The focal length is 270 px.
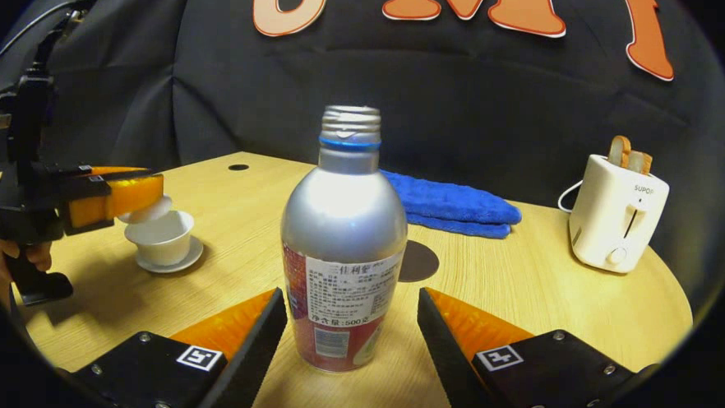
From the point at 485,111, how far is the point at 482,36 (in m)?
0.142

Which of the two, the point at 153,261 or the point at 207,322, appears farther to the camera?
the point at 153,261

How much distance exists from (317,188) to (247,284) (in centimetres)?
18.2

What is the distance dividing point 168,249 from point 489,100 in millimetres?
482

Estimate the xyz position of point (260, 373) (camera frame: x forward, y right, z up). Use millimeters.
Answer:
(91, -45, -90)

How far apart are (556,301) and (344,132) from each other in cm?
28.2

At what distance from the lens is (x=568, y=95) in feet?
0.945

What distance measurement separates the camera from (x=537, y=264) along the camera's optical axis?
266 millimetres

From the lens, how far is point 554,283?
23.0cm

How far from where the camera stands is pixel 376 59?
15.49 inches

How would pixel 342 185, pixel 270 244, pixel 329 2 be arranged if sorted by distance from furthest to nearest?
pixel 329 2 > pixel 270 244 > pixel 342 185

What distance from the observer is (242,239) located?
0.946ft

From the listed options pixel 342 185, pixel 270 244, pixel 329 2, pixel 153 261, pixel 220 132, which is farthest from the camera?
pixel 220 132

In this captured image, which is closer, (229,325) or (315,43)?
(229,325)

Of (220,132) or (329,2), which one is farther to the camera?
(220,132)

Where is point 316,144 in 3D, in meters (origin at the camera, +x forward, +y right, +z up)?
(0.539, -0.098, 0.143)

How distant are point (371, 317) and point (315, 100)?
19.00 inches

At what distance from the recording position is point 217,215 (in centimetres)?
33.2

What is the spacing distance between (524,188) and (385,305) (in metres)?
0.407

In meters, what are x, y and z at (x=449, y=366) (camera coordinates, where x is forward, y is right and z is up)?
(0.089, 0.038, -0.080)

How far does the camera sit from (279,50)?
0.454m

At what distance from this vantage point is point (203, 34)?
0.465 metres

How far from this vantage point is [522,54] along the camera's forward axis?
289mm
